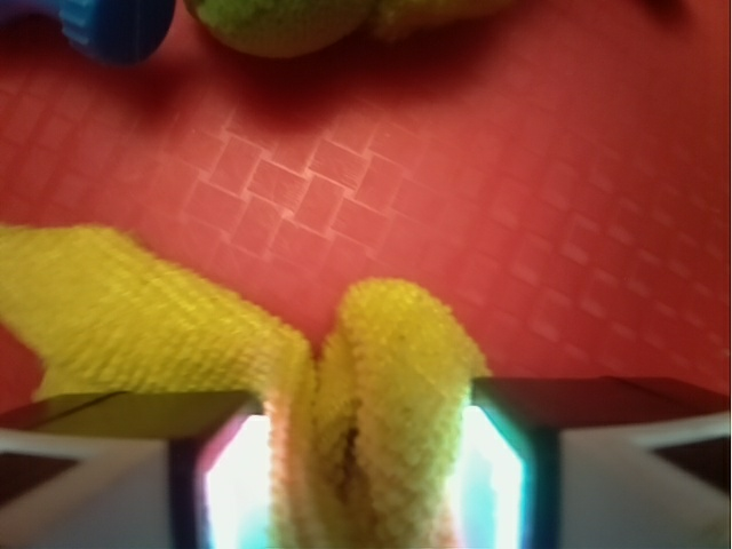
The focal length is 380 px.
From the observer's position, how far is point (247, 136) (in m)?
0.080

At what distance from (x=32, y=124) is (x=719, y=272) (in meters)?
0.170

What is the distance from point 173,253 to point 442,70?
0.072m

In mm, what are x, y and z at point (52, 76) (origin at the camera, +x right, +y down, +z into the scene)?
(-66, -46, 77)

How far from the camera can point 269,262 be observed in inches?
3.14

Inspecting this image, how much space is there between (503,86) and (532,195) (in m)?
0.026

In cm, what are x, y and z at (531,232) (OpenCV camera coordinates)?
(4.2, -1.1, 8.5)

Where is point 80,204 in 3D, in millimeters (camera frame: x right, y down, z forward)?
(-57, -16, 77)

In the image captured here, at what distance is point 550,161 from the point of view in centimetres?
8.6

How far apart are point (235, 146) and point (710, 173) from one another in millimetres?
121

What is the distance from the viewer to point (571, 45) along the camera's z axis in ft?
0.285

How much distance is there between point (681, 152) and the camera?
8.9 centimetres

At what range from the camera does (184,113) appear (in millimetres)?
79

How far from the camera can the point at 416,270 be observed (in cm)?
8.2

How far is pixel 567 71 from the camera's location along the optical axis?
0.087 metres

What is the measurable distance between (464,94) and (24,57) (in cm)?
10.2

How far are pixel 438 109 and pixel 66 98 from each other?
0.083m

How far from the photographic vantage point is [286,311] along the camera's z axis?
0.080m
